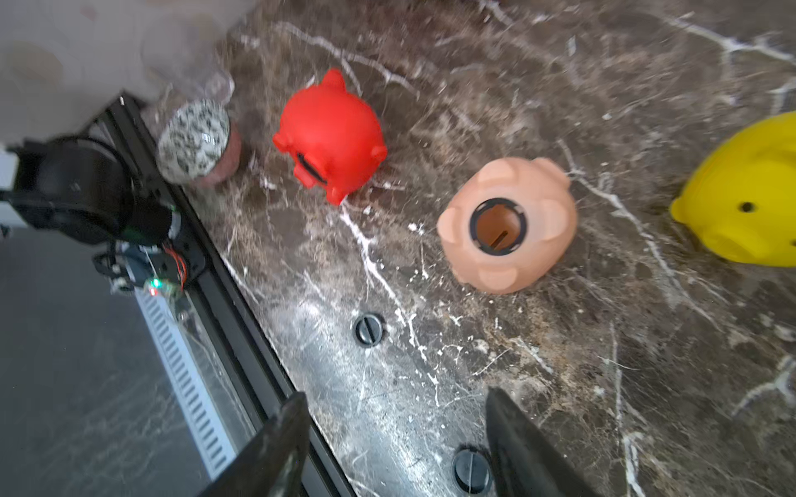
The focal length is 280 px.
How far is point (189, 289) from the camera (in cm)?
37.8
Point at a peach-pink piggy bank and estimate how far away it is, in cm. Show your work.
Location: (507, 223)
Edges: (469, 180), (549, 268)
Size in pixels = √((549 - 469)² + (268 - 180)²) = 119 px
Real size ≈ 9.1 cm
Distance from the camera = focal length · real size / size in pixels = 280 · 9.1 / 119 = 21.4 cm
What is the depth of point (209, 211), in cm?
40.8
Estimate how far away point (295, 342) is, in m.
0.333
